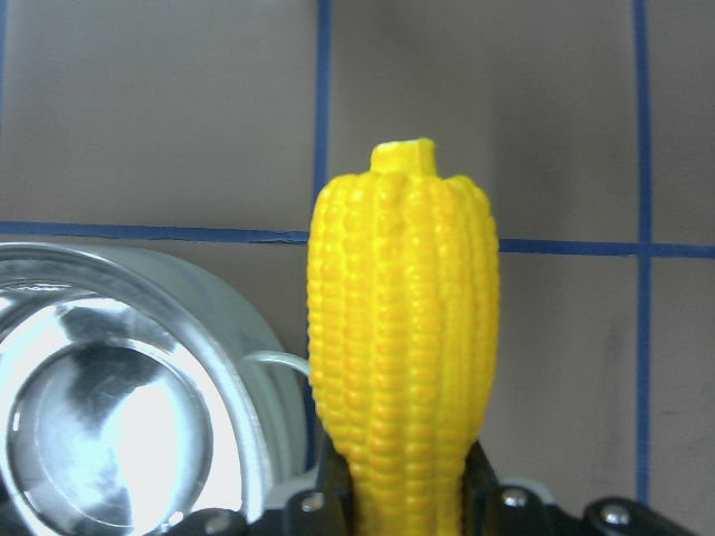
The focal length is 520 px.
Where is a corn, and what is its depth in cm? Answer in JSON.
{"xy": [403, 270], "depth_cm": 12.4}
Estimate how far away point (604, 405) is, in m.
0.377
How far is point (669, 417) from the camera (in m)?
0.377
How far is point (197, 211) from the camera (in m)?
0.382
